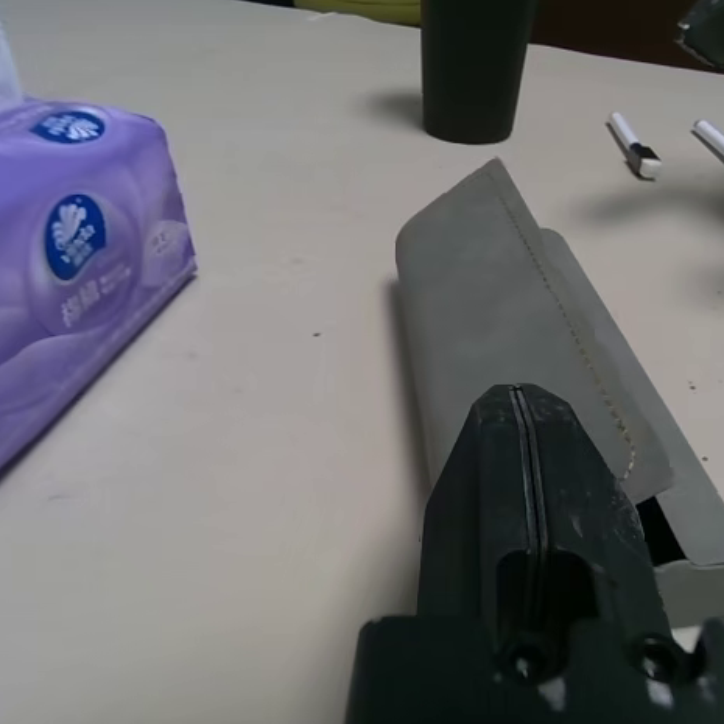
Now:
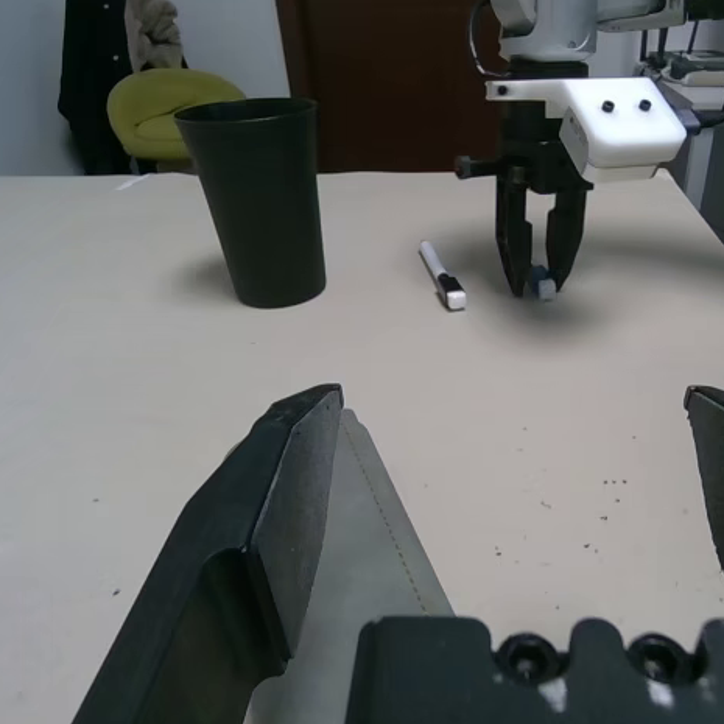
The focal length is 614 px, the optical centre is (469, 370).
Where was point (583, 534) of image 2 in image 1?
out of view
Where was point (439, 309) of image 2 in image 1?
[628, 175]
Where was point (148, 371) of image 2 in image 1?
[340, 170]
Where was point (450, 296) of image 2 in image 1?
[645, 163]
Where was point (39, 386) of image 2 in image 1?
[240, 163]
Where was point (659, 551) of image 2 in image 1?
out of view
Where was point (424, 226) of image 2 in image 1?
[614, 104]
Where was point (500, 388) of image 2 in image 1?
[694, 253]
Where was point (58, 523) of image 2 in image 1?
[260, 270]
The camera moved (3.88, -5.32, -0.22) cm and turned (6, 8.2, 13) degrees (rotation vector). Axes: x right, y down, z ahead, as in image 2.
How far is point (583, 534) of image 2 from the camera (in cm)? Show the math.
Same point in image 1: out of view, so can't triangulate
Estimated depth ≈ 23.3 cm
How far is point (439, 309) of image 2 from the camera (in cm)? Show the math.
Same point in image 1: (628, 175)
Lens distortion: small
With the camera's turn undone = (628, 175) rotated by (-6, -8.2, -13) degrees = (496, 227)
Disparity in y = 227 - 309 = -82 px
Pixels from centre = 227 - 370 = -143 px
Depth = (focal length · move down - pixels from centre · move ahead) / disparity = (614 · (-5.32) - (-143) · (-0.22)) / (-82) = (-3266.48 - 31.46) / (-82) = -3297.94 / (-82) = 40.2 cm
